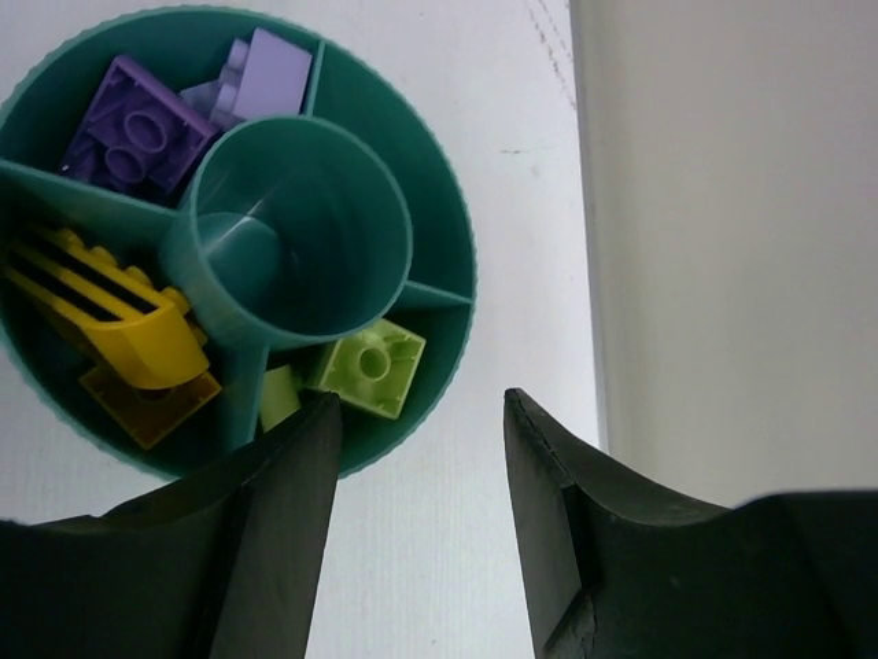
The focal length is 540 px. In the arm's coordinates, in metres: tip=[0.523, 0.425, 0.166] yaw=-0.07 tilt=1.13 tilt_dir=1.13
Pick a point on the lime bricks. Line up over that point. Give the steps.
Lime bricks: at (368, 364)
Where the gripper would land: (265, 405)
Offset right in the image ≈ 0.010 m
Offset up in the image ≈ 0.014 m
Image right, in the arm's axes = (cos(yaw), sin(yaw)) = (cos(-0.07), sin(-0.07)) = (0.998, -0.070)
Image up, in the arm's axes = (-sin(yaw), cos(yaw)) = (0.070, 0.998)
Move = offset right × image right + offset up × image up = 0.010 × (0.998, -0.070) + 0.014 × (0.070, 0.998) = (0.011, 0.013) m
Goal = tip + move = (0.523, 0.425) + (0.011, 0.013) = (0.534, 0.438) m
Distance to move = √(0.011² + 0.013²) = 0.017 m
Lined up before moving (within 0.02 m)? 0.017 < 0.02, so yes
